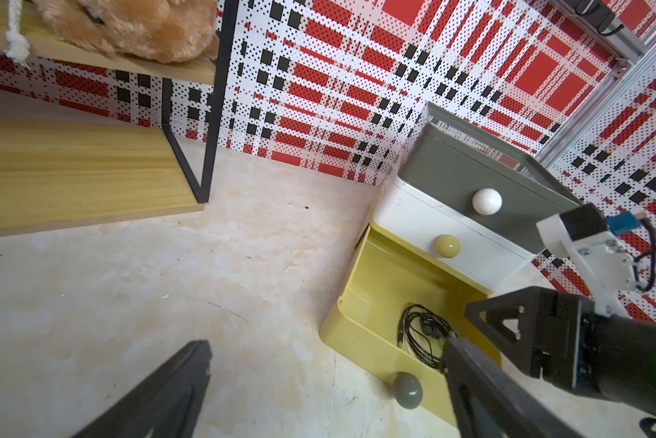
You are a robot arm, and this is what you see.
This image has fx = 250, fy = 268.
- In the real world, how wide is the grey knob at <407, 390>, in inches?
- 1.1 inches
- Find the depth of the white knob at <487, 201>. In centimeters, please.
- 28.3 centimeters
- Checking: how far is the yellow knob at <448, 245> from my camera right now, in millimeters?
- 322 millimeters
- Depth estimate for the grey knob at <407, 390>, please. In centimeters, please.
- 24.4 centimeters
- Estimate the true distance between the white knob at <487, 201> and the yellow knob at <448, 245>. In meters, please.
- 0.070 meters
